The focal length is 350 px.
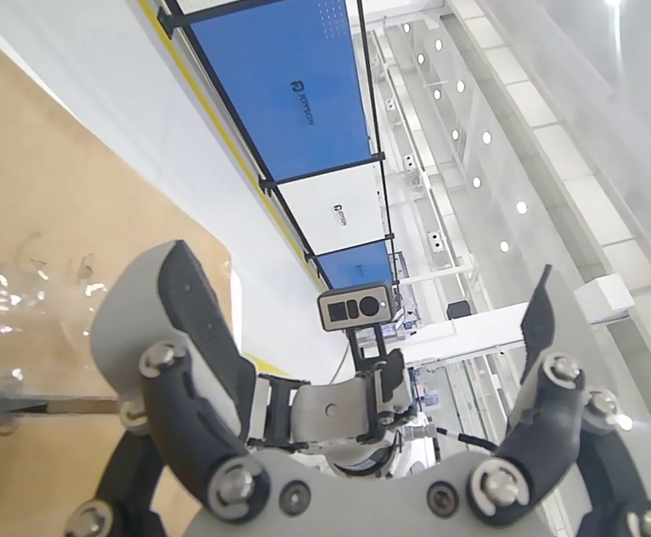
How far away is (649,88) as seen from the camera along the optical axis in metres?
3.243

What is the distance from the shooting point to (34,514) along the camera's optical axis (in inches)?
4.54

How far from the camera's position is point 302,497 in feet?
0.213

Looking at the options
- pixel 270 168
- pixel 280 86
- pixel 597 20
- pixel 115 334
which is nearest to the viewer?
pixel 115 334

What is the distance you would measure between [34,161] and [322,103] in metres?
2.665

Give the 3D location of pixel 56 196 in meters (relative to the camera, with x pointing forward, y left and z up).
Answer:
(0.147, 0.107, 0.028)

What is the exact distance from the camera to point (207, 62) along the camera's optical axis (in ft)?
7.367

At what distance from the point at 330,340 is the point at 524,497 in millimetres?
4737

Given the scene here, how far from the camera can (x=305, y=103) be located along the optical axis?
2519mm

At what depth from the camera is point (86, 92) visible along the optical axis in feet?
4.461

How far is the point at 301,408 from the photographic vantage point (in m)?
0.251

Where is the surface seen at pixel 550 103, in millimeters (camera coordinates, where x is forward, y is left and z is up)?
(4683, -3329, 2457)

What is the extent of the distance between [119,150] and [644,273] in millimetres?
5352

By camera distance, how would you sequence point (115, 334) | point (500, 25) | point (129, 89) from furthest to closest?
point (500, 25) > point (129, 89) > point (115, 334)

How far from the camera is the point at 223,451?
7.3cm

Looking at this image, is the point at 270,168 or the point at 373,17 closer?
the point at 270,168

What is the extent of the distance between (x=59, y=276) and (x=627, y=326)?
18.831 feet

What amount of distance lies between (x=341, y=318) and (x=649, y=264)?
5.335 meters

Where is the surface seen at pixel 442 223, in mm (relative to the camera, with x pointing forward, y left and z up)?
(6409, -2217, 853)

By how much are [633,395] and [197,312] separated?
5994 mm

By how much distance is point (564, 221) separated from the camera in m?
4.813

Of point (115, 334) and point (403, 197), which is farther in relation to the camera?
point (403, 197)

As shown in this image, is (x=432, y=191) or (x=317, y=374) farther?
(x=432, y=191)
